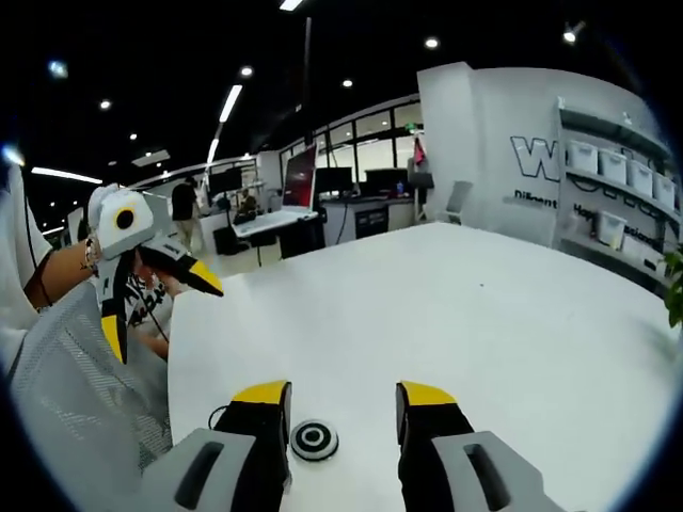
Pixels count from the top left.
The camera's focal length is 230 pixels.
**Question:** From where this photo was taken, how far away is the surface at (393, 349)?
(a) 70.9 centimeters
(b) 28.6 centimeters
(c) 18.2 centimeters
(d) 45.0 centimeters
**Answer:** (b) 28.6 centimeters

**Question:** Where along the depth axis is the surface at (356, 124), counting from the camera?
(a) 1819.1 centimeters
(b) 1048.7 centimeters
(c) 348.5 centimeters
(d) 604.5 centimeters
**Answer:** (c) 348.5 centimeters

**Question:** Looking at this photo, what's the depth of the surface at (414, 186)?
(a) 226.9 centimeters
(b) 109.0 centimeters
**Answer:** (a) 226.9 centimeters

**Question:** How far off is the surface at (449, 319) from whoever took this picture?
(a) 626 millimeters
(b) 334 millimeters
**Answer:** (b) 334 millimeters

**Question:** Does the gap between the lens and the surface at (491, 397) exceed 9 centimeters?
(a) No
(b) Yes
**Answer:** (b) Yes

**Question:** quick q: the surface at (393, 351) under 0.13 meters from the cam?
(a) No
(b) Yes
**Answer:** (a) No

